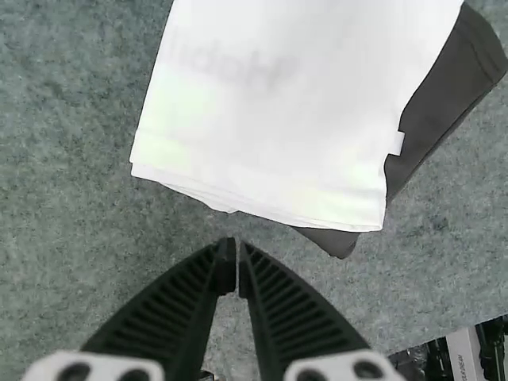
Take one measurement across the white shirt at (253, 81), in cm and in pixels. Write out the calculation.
Actual span ≈ 13.9 cm
Opposite edges: (157, 56), (399, 121)
Apparent span = sqrt((399 - 157)^2 + (121 - 56)^2) = 251 px
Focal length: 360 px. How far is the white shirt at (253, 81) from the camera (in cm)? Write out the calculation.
Distance from the camera = focal length * actual span / apparent span = 360 * 13.9 / 251 = 19.9 cm
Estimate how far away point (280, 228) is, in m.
0.277
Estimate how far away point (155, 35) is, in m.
0.239
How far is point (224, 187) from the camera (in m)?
0.196
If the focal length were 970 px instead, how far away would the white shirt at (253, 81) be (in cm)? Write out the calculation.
Distance from the camera = focal length * actual span / apparent span = 970 * 13.9 / 251 = 53.7 cm
